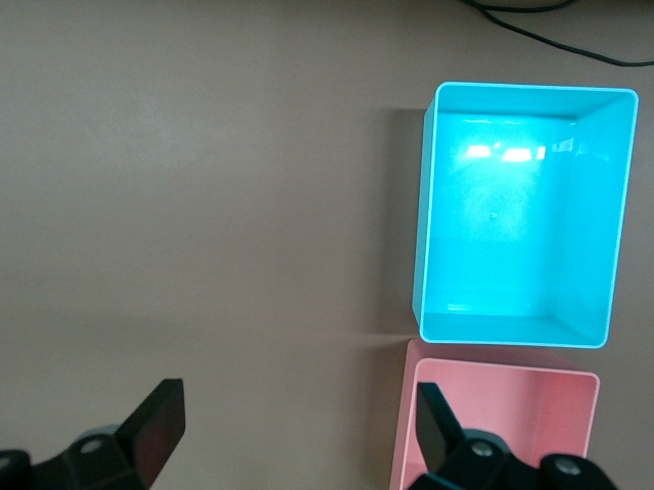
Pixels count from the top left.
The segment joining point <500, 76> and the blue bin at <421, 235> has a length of 26cm.
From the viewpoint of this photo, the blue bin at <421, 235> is 54cm away.
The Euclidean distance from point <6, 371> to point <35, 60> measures 48cm.
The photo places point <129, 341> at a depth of 62cm.
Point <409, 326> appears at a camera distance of 60cm.
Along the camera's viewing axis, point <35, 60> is 56cm out.
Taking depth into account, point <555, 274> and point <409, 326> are 23cm apart.
